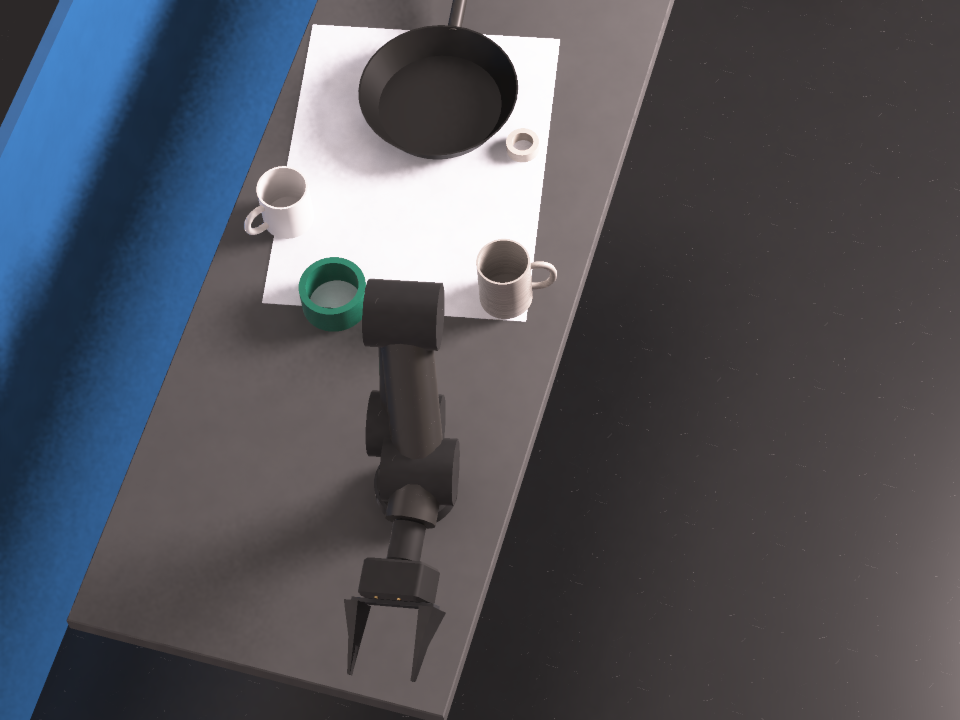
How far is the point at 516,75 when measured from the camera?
366.2cm

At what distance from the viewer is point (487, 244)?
3.457 metres

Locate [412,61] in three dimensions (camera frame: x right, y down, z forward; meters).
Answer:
(-0.103, -0.455, 3.735)

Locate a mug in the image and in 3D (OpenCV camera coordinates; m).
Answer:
(508, 278), at (0.041, -0.118, 3.534)

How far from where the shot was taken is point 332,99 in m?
3.713

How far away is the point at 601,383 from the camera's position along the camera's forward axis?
4.427 m

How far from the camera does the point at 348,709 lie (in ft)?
13.583

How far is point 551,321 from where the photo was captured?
11.482 feet

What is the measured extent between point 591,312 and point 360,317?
1.062 meters

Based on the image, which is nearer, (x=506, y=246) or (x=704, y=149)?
(x=506, y=246)

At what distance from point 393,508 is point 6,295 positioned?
82.2cm

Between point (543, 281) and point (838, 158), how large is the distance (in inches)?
51.78

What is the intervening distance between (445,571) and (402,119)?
2.458 feet

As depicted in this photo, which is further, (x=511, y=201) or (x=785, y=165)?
(x=785, y=165)

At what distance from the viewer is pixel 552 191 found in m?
3.610

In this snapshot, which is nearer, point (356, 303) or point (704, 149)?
point (356, 303)

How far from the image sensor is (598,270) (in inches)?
179.01

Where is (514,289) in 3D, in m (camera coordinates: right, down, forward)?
(0.048, -0.099, 3.440)
